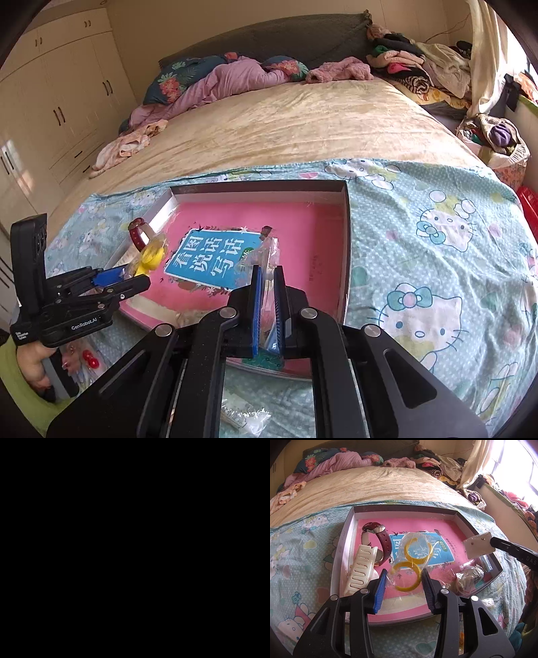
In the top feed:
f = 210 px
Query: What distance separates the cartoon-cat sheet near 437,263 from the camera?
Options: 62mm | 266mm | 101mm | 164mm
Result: 164mm
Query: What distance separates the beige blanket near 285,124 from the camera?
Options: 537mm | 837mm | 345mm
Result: 537mm
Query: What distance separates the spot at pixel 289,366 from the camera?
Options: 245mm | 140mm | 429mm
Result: 140mm
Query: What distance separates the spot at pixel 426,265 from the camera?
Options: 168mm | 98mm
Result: 168mm
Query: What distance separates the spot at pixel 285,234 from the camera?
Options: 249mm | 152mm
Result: 249mm
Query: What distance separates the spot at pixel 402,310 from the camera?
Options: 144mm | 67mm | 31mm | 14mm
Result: 144mm
